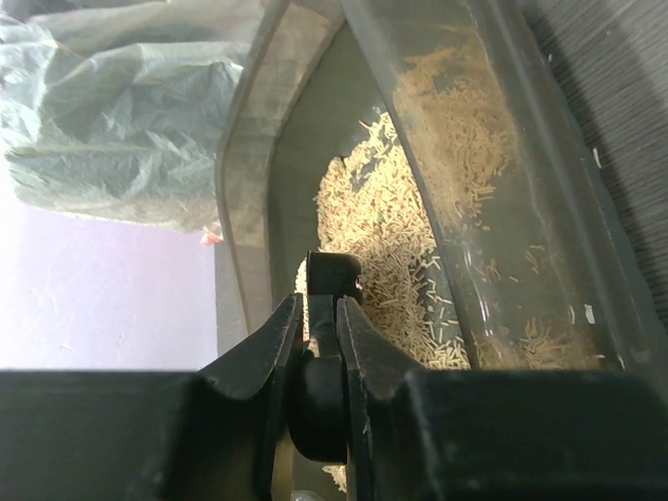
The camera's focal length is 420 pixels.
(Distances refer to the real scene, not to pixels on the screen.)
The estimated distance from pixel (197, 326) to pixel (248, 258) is fifty-seven centimetres.
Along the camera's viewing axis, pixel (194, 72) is thirty-six centimetres out.
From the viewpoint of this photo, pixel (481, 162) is thirteen centimetres away.
